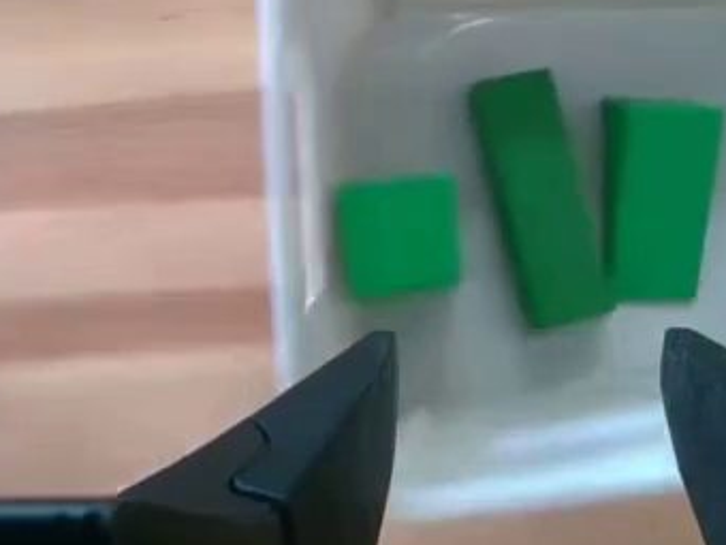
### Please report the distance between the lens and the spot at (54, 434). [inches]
8.5 in

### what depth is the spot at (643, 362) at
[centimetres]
20.7 cm

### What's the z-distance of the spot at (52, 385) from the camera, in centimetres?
21.7 cm

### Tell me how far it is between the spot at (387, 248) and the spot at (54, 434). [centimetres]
11.1 cm

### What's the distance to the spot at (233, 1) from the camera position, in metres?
0.224 m

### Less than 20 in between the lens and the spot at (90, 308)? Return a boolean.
true

